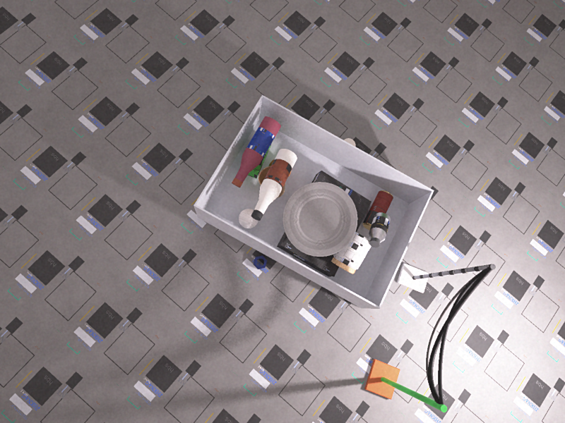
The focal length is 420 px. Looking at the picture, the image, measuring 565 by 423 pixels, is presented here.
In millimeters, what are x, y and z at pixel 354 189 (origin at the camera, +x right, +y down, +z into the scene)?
(244, -76, 1443)

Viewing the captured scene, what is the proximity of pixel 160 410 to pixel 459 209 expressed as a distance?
115.8cm

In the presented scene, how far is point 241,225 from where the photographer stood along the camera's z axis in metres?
1.368

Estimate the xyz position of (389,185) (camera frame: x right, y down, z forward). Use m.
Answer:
(0.354, -0.088, 1.403)

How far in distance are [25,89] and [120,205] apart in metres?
0.498

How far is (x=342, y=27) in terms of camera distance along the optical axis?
5.172 ft

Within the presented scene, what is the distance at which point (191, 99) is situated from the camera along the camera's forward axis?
144.2cm

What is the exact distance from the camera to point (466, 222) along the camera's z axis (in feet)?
4.829

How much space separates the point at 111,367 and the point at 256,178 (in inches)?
28.30

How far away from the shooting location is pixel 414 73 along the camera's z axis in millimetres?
1573

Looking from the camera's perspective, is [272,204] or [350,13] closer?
[272,204]

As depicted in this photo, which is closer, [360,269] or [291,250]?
[291,250]

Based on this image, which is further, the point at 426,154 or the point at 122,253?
the point at 426,154

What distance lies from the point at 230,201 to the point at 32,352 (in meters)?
0.720

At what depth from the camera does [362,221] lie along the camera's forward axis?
1.422 m

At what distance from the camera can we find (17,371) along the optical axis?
1.203 metres

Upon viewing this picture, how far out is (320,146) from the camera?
1405 millimetres
